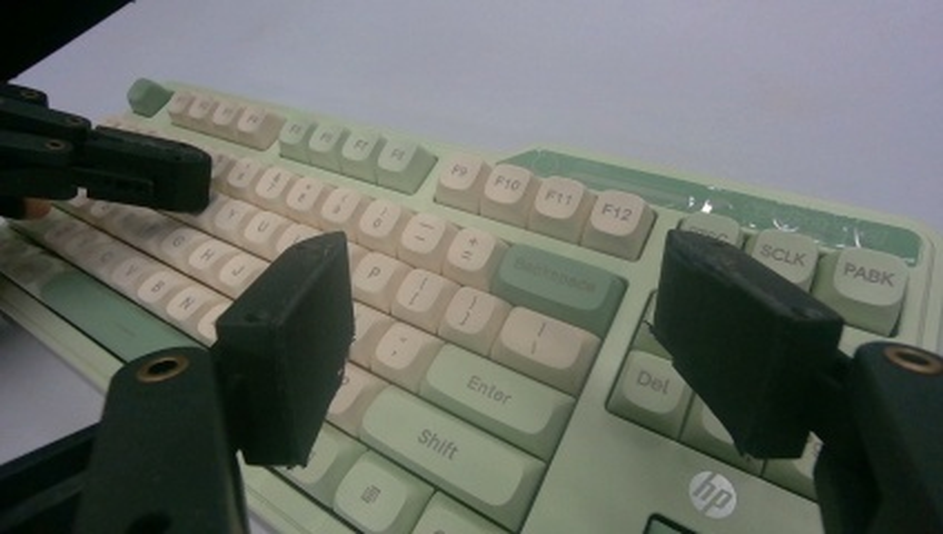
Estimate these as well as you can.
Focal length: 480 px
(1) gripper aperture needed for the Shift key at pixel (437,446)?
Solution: Approx. 1.6cm.
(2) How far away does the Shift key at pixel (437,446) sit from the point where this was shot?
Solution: Approx. 12.4cm.
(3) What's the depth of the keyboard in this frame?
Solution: Approx. 12.3cm.
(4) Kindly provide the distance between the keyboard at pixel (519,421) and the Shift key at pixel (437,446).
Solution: Approx. 2.2cm.
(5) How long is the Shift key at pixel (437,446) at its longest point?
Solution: Approx. 4.8cm.
